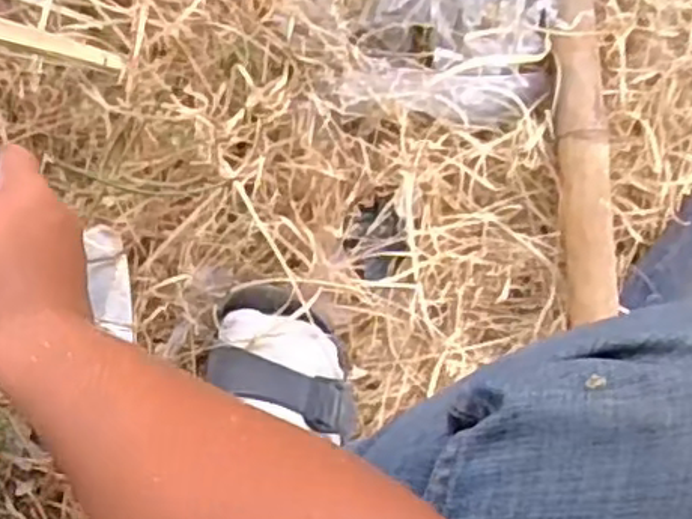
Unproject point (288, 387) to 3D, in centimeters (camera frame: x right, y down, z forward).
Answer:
(-4.1, 8.9, 60.1)

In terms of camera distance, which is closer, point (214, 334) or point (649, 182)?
point (214, 334)

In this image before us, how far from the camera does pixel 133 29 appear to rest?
61.9 cm

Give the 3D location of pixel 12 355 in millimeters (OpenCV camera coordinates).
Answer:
(-143, 41, 359)

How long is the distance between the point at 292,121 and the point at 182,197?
98 millimetres

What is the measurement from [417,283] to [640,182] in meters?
0.183

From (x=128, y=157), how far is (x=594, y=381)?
1.319ft

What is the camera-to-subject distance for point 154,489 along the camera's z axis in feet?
0.948

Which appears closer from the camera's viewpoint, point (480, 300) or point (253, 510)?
point (253, 510)

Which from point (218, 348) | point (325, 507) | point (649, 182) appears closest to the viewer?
point (325, 507)

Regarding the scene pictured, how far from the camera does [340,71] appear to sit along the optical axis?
63.3cm

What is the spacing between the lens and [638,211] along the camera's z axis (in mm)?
692

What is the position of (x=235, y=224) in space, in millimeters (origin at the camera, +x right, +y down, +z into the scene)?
(-80, -24, 618)

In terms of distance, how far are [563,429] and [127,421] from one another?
0.150m

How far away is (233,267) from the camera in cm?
63.0

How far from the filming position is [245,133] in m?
0.632

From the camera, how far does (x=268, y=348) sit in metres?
0.609

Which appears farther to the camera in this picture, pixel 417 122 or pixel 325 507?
pixel 417 122

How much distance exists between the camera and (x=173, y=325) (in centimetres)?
61.3

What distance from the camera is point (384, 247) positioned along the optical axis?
652mm

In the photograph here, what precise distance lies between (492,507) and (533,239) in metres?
0.392

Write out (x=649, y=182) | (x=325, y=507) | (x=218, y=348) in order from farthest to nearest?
(x=649, y=182) → (x=218, y=348) → (x=325, y=507)

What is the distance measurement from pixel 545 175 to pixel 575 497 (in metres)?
0.426
